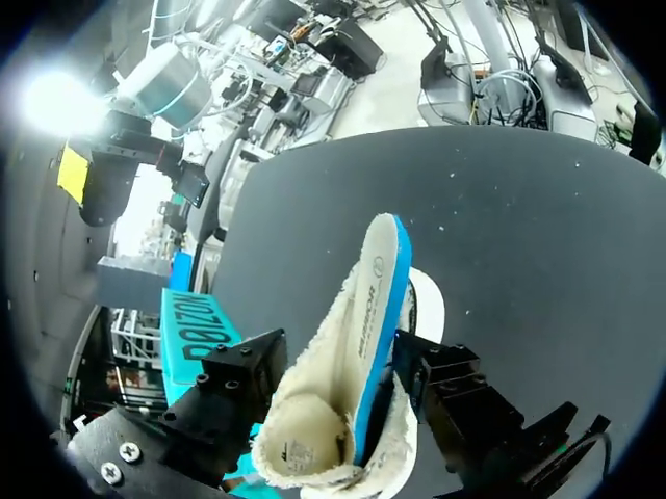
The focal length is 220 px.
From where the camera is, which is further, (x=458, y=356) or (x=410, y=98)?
(x=410, y=98)

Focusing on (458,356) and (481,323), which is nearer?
(458,356)

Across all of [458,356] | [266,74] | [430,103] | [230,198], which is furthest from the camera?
[230,198]

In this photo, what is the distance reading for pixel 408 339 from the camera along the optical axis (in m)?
0.099

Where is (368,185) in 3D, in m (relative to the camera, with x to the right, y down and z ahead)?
(0.032, -0.080, 0.238)

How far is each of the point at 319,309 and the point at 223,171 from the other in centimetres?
107.7

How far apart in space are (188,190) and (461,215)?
21.6 cm

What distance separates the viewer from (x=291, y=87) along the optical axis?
135.5cm

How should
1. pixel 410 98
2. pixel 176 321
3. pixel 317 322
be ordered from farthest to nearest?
1. pixel 410 98
2. pixel 176 321
3. pixel 317 322

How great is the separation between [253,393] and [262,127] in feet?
10.538

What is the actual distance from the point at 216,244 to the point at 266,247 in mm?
971

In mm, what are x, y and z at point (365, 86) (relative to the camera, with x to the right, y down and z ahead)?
(222, -1479, 1490)

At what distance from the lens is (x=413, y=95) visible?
3.703ft

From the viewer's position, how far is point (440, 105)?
0.658 metres

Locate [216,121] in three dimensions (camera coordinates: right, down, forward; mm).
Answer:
(-2623, -2880, 3477)

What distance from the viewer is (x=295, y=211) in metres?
0.329

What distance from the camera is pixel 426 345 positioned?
0.292 ft

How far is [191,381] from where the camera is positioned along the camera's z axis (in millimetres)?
194

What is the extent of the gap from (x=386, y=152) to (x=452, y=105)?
0.729m

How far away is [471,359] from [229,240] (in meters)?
0.585

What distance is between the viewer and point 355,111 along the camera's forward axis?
1.488 meters

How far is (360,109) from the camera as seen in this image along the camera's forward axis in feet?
4.780

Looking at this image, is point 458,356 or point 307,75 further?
point 307,75
